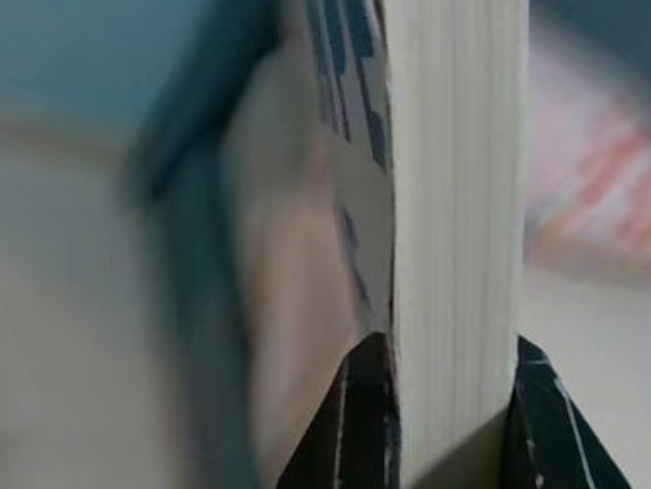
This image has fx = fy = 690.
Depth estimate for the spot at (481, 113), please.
roughly 7.5 cm

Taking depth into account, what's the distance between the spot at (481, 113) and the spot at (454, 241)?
roughly 1.5 cm

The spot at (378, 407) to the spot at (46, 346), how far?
roughly 91.8 cm

